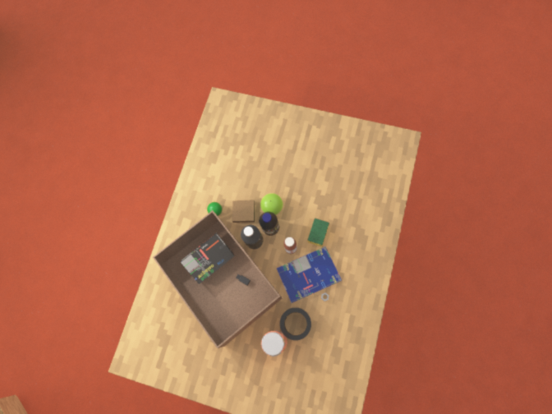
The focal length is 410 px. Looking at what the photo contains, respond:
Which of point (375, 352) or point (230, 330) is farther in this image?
point (375, 352)

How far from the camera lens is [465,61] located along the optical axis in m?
2.321

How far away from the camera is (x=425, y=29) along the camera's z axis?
2.399 meters

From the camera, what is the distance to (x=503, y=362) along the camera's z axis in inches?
74.04

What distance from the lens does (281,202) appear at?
1.486m

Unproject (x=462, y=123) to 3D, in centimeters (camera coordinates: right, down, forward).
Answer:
(101.3, -45.4, 221.9)

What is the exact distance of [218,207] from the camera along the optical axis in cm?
150.7

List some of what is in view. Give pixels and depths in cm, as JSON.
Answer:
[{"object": "box", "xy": [207, 258], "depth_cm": 142.9}, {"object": "jar", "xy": [273, 342], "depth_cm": 128.1}, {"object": "bottle", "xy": [269, 223], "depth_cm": 139.7}]

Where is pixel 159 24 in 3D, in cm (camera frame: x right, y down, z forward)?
(-73.2, -114.5, 255.9)

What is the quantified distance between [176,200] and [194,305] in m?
0.418

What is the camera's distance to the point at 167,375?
1407mm

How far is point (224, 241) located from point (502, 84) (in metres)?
1.821

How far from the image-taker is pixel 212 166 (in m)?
1.608

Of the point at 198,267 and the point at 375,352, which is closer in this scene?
the point at 198,267

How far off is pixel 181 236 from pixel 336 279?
56.5cm

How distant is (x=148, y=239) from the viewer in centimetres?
217.8

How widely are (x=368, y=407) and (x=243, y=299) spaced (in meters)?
0.907

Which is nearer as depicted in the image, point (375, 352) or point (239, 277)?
point (239, 277)
